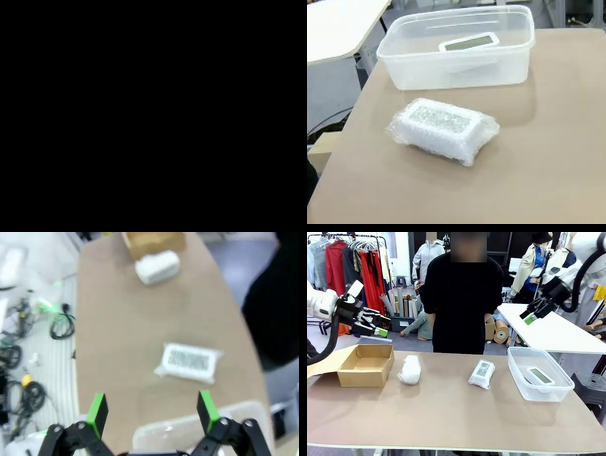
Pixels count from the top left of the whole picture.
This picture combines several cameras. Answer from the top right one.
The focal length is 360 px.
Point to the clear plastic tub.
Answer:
(422, 71)

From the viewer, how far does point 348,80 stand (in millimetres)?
2763

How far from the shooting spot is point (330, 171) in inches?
25.10

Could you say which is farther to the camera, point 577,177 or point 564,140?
point 564,140

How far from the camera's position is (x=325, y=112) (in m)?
2.477

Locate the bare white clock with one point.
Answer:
[470,42]

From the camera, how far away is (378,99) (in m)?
0.799

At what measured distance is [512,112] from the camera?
68.8 cm

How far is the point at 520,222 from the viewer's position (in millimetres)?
498

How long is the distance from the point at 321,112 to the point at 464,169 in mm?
2117

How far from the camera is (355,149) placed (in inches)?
26.61

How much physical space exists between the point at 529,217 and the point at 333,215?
0.316 meters

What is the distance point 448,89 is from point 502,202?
32.4 centimetres

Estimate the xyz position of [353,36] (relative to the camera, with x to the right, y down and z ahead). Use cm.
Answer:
(-32.4, -24.7, 110.9)

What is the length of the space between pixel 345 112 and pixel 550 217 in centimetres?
215.0

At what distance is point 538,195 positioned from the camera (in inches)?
20.89

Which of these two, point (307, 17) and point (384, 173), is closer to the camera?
point (384, 173)

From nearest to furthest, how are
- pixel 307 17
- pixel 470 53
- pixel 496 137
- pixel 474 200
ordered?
pixel 474 200 → pixel 496 137 → pixel 470 53 → pixel 307 17

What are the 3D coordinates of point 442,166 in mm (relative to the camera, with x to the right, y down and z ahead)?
(-23, 92, 607)
